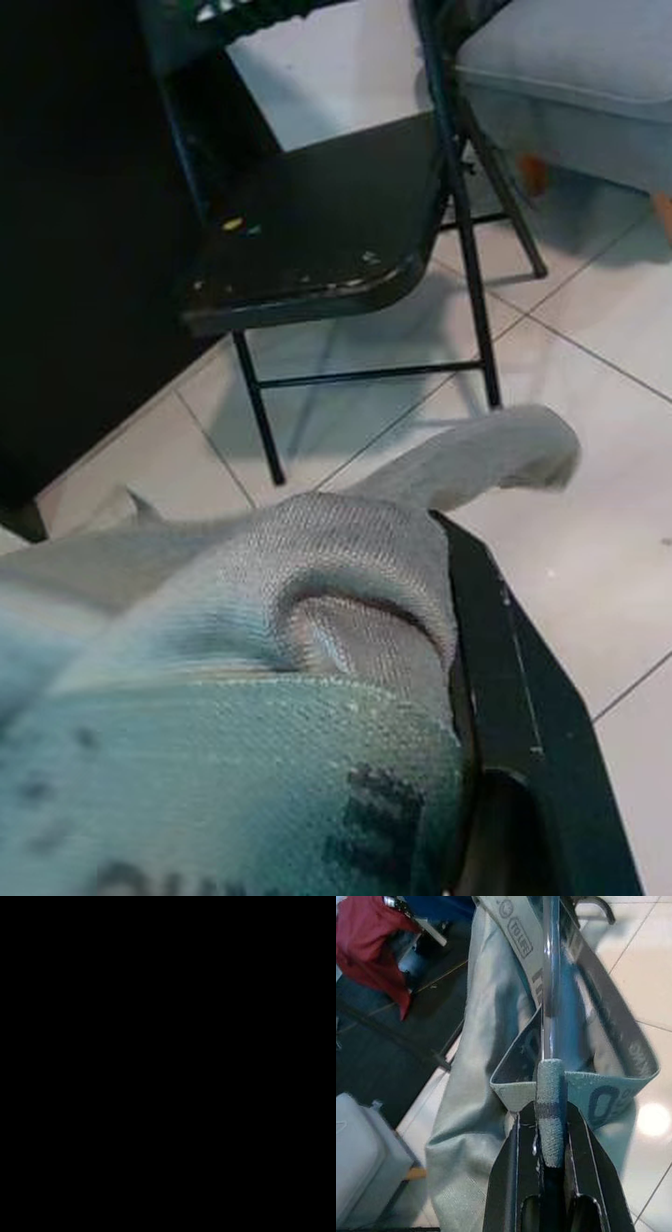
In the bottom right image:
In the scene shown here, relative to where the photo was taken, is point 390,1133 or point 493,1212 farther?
point 390,1133

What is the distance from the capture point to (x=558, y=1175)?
0.073 metres

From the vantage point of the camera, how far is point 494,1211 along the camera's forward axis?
63mm

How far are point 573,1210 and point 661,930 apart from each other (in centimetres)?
117.4

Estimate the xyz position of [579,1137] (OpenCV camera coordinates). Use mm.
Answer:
(21, 21, 77)

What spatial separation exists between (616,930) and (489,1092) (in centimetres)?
118.2

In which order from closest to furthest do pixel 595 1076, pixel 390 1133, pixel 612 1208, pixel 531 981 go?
pixel 612 1208
pixel 595 1076
pixel 531 981
pixel 390 1133

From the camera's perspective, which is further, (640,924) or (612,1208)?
(640,924)

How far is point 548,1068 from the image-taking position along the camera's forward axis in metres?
0.085

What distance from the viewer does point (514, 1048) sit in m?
0.140

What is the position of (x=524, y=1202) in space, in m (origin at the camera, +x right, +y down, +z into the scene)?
(0.004, 0.030, 0.061)

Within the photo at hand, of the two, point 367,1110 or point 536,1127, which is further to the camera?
point 367,1110

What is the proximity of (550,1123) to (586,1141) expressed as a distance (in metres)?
0.011

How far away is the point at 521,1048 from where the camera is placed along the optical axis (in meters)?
0.142

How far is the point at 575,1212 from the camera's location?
64 mm

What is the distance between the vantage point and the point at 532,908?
0.168m

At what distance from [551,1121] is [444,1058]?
4.098ft

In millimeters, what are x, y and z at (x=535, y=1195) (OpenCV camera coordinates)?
(7, 29, 62)

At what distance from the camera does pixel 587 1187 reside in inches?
2.52

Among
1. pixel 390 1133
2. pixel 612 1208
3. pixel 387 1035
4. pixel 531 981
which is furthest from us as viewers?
pixel 390 1133

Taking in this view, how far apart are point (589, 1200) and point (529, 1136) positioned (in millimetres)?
22

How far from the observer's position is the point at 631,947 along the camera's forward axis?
101.4 centimetres

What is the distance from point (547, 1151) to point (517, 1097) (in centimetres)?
4.4
